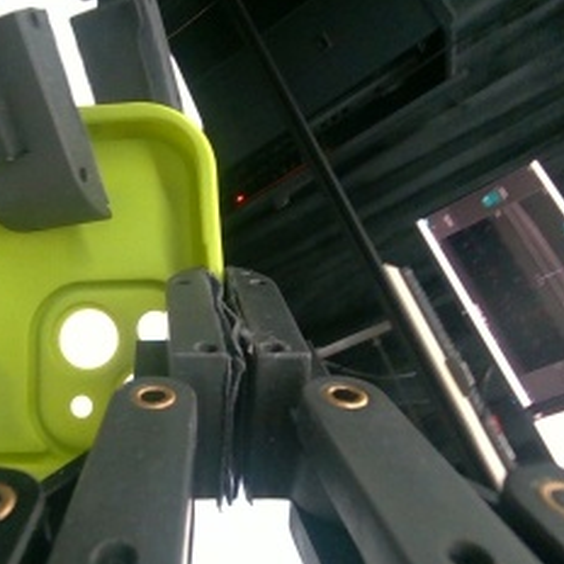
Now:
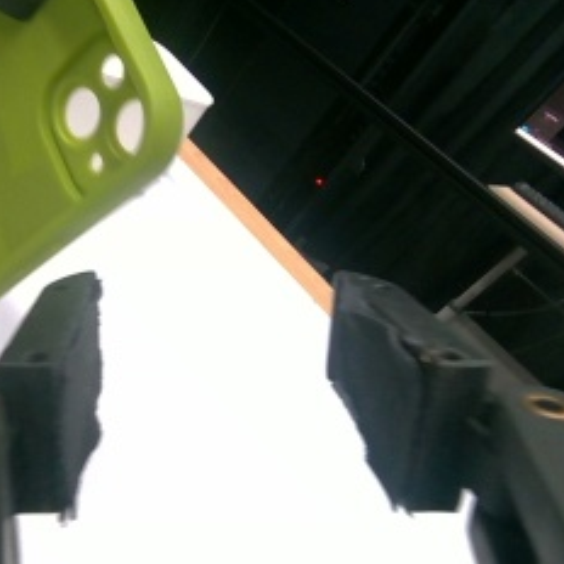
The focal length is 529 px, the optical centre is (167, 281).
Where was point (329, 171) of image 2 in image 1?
[252, 195]
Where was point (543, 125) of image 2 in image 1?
[439, 224]
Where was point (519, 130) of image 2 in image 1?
[420, 221]
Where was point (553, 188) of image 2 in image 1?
[427, 278]
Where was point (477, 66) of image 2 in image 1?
[407, 150]
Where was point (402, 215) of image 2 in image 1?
[300, 255]
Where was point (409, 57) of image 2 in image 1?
[358, 119]
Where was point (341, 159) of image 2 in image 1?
[269, 188]
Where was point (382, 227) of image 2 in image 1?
[280, 260]
